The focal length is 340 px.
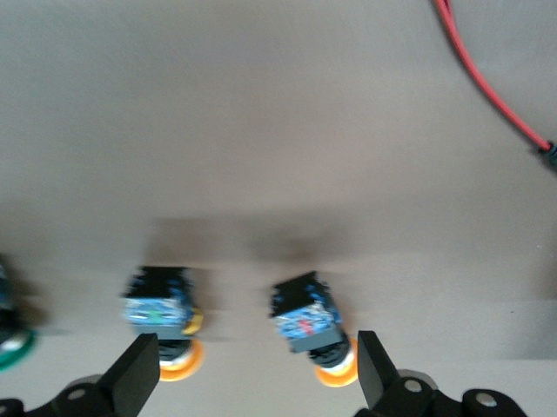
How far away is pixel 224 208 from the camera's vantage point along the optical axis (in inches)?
7.72

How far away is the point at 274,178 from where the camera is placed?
18.4cm

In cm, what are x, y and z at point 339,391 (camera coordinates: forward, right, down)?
(30.4, 5.3, 16.3)

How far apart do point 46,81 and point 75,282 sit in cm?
14.0

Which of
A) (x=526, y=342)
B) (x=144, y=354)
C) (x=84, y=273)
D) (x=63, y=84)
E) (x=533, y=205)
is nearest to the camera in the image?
(x=144, y=354)

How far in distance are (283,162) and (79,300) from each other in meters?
0.19

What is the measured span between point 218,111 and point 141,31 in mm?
46

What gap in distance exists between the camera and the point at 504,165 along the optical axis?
176 millimetres

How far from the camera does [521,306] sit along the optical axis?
0.770 feet

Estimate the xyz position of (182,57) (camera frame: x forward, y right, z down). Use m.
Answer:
(0.151, -0.045, -0.070)

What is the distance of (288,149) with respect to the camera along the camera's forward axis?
175mm

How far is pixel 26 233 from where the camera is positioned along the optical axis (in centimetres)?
21.0

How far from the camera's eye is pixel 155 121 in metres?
0.17

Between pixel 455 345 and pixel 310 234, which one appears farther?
pixel 455 345

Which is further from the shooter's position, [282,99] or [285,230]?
[285,230]

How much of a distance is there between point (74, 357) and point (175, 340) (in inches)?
4.95

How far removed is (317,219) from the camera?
19.9cm
